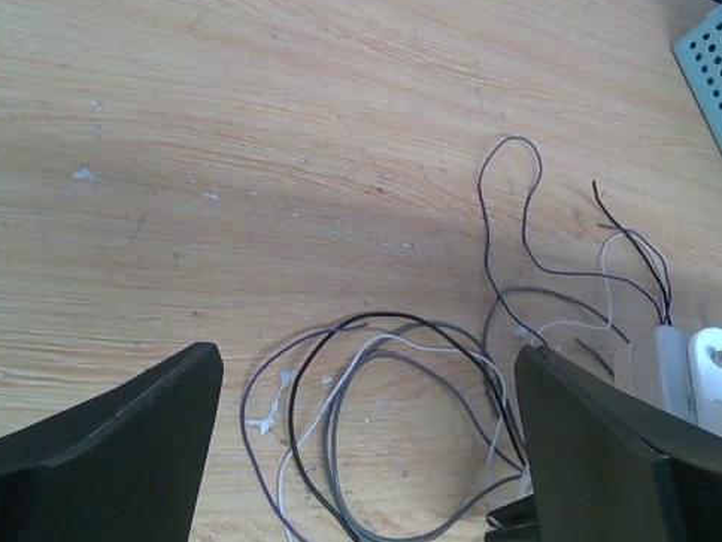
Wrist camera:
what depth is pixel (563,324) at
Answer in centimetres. approximately 43.7 cm
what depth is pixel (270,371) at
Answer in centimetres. approximately 32.0 cm
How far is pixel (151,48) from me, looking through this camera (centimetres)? approximately 35.0 cm
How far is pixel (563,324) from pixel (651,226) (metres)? approximately 0.166 m
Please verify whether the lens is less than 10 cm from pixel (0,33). no
